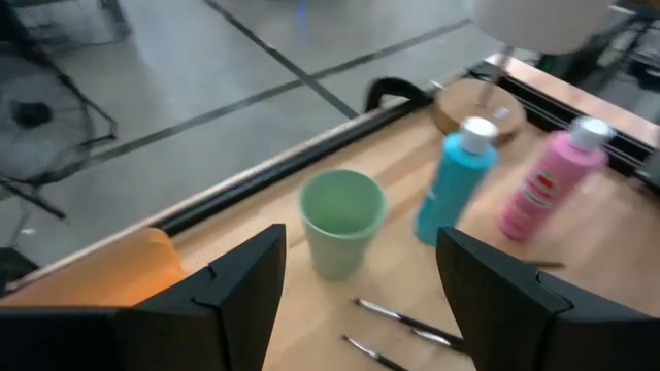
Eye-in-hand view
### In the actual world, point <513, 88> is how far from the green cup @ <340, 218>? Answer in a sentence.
The distance of point <513, 88> from the green cup @ <340, 218> is about 48.6 cm.

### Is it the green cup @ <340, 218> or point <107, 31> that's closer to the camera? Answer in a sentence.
In the depth comparison of the green cup @ <340, 218> and point <107, 31>, the closer one is the green cup @ <340, 218>.

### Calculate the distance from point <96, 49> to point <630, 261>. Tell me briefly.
The estimated distance from point <630, 261> to point <96, 49> is 297.1 cm.

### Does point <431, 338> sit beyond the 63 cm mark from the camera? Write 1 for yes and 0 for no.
0

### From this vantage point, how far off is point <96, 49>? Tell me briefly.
Point <96, 49> sits 231.3 cm from the camera.

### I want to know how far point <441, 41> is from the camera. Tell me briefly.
The picture puts point <441, 41> at a depth of 262.3 cm.

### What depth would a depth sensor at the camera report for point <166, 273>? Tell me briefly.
The camera is separated from point <166, 273> by 36.5 cm.

